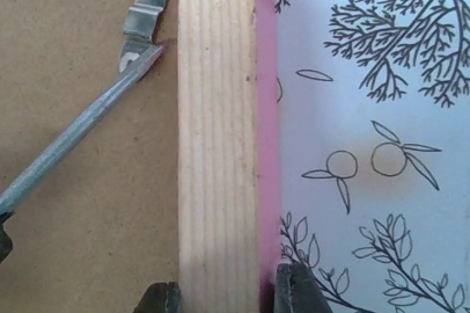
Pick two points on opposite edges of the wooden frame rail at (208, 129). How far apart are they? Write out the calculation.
True size: about 1.4 cm
Endpoints: (179, 130), (255, 129)
Apparent size = sqrt((255 - 179)^2 + (130 - 129)^2) = 76 px
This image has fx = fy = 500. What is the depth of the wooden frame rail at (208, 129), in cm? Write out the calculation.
Depth = focal length * true size / apparent size = 500 * 1.4 / 76 = 9.2 cm
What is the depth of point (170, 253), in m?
0.102
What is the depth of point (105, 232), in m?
0.108
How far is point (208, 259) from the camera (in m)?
0.087
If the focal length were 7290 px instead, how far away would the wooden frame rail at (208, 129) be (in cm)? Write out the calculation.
Depth = focal length * true size / apparent size = 7290 * 1.4 / 76 = 134.3 cm
